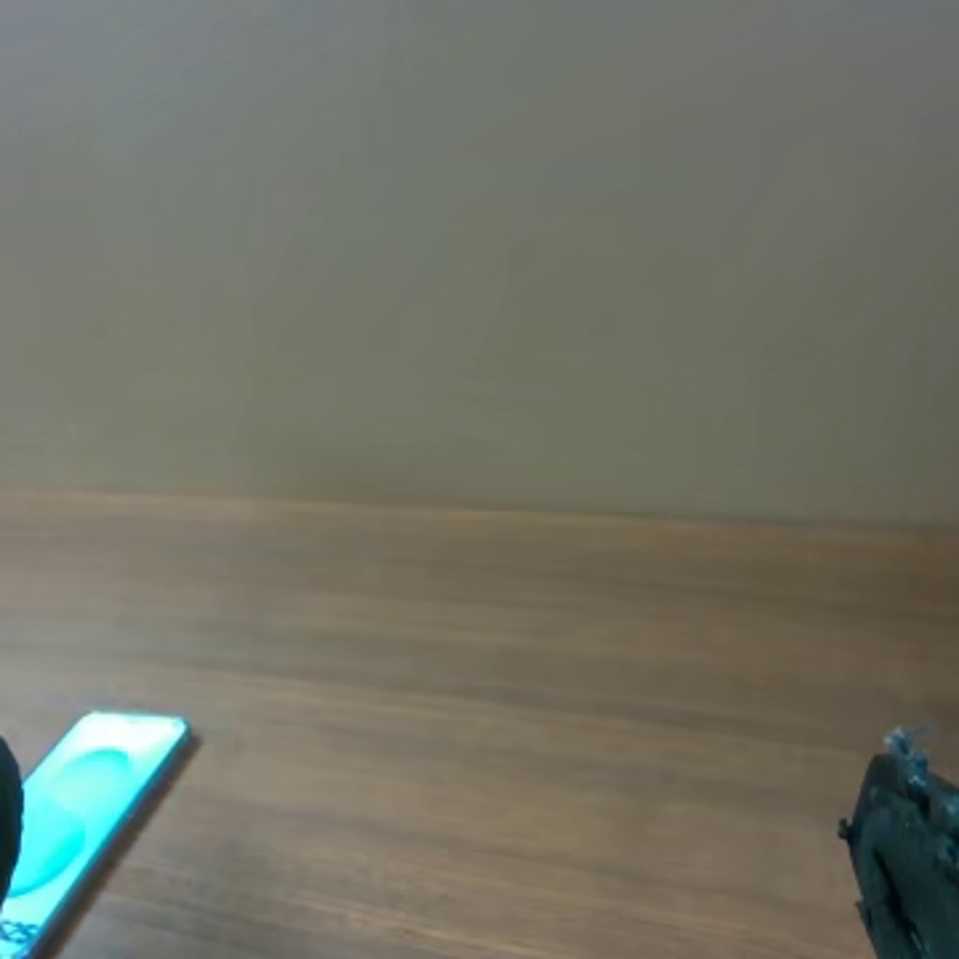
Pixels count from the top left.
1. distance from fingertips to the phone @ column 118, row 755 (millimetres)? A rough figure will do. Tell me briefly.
About 403 mm.
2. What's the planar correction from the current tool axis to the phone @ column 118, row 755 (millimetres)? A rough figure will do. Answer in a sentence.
You'd move 168 mm to the left and 245 mm down.
